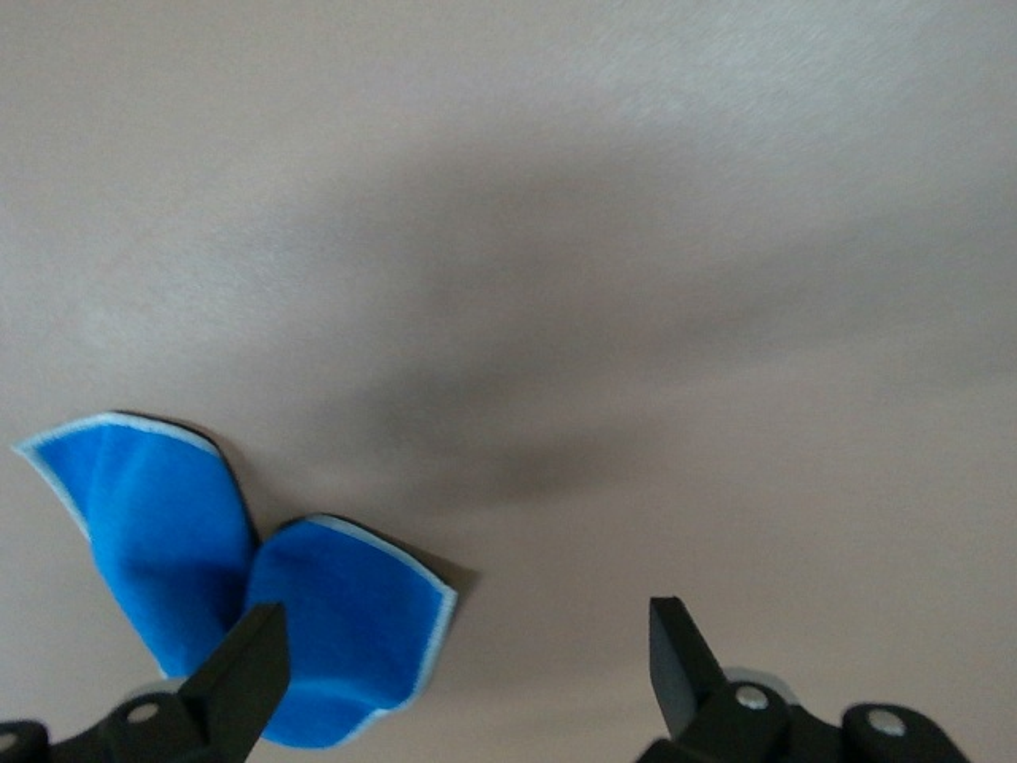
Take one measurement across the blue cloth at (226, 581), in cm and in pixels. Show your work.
Real size ≈ 22.8 cm
Edge pixels: (40, 472), (418, 693)
Size in the image = sqrt((418 - 40)^2 + (693 - 472)^2) = 438 px
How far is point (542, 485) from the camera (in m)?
0.275
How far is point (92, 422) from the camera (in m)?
0.305
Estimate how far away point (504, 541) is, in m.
0.291
